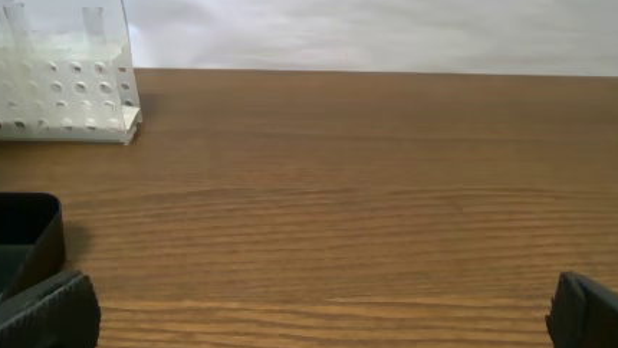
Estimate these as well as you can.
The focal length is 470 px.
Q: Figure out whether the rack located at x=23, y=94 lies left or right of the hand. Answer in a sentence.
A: To reach the rack located at x=23, y=94, the hand has to go left.
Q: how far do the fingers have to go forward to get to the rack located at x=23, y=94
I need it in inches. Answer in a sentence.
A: Along the tool axis, the rack located at x=23, y=94 sits beyond the tool tip by 12.7 inches.
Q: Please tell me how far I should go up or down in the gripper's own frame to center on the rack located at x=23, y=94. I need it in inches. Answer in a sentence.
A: The up/down move of the end effector in its own frame that lines it up with the rack located at x=23, y=94 is 3.1 inches down.
